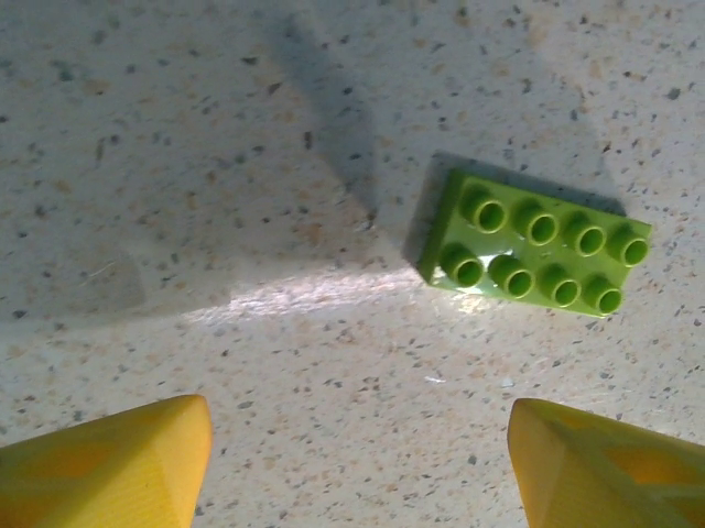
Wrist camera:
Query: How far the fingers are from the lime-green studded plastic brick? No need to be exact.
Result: 6 centimetres
